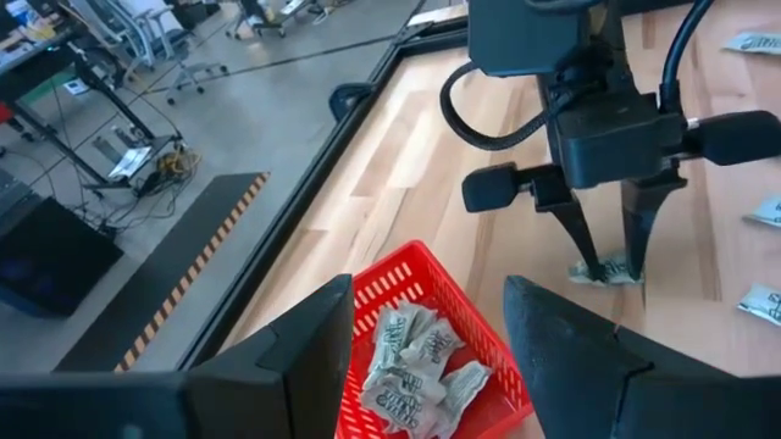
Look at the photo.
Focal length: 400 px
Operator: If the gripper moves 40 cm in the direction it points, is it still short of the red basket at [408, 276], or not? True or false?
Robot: false
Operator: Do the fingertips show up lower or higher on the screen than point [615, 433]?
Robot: higher
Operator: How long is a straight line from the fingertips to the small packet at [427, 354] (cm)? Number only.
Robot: 18.0
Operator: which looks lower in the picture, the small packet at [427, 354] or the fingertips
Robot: the small packet at [427, 354]
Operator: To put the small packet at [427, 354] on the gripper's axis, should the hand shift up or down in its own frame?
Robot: down
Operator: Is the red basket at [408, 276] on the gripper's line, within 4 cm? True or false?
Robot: false
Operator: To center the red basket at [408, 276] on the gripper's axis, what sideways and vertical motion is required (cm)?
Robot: 0.1 to the right, then 9.6 down
